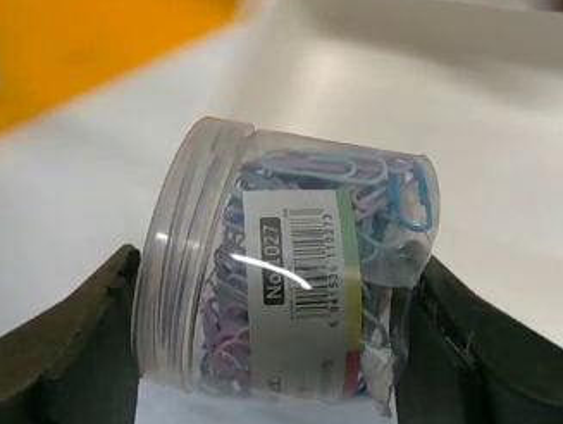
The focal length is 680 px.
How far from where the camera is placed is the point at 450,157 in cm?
30.3

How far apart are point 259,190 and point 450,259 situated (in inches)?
7.40

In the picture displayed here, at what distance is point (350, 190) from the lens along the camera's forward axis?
0.123 m

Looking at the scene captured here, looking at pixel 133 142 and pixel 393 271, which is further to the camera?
pixel 133 142

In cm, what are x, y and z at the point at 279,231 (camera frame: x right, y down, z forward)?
(-0.1, 0.3, 11.6)

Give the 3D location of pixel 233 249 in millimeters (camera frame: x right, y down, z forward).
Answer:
(-9, 6, 116)

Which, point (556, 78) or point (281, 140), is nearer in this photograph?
point (281, 140)

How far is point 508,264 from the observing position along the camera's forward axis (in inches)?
11.21

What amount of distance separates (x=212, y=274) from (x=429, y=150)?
21.0 centimetres

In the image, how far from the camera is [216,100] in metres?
0.346

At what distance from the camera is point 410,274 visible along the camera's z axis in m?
0.117

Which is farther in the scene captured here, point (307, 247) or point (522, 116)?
point (522, 116)

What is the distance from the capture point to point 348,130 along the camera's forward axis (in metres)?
0.320

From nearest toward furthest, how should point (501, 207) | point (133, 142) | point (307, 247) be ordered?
point (307, 247) → point (501, 207) → point (133, 142)

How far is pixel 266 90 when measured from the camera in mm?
331

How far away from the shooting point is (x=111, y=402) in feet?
0.371

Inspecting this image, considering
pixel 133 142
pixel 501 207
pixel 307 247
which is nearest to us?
pixel 307 247

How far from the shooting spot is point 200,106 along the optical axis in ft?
1.148

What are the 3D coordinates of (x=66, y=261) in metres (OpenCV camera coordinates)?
(-0.114, 0.025, 0.354)

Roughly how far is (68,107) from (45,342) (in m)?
0.309

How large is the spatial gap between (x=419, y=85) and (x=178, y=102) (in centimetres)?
12.6

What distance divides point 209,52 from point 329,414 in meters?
0.191
